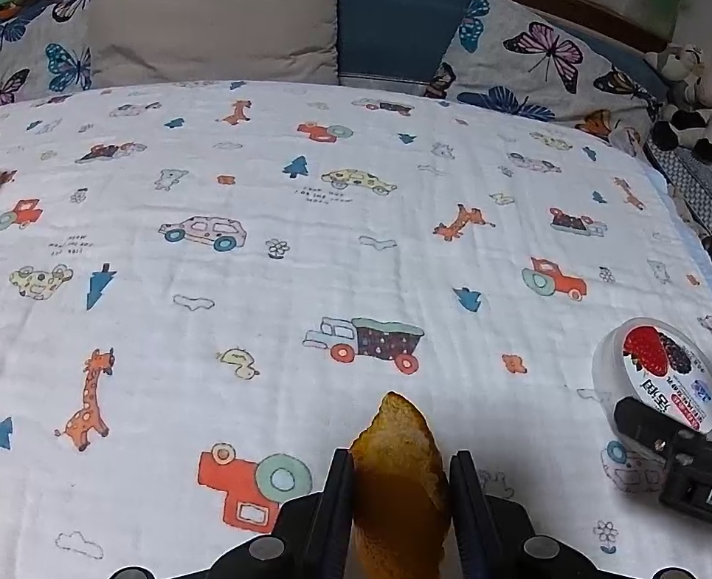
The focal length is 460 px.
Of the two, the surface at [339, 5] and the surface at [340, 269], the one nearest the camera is the surface at [340, 269].
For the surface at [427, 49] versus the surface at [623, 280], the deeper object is the surface at [427, 49].
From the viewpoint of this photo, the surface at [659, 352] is 8.4 inches away.
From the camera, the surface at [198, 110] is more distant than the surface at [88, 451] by 8.5 inches.
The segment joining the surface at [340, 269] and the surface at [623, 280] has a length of 7.8 inches.
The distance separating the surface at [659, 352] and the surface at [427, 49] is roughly 40.5 inches.
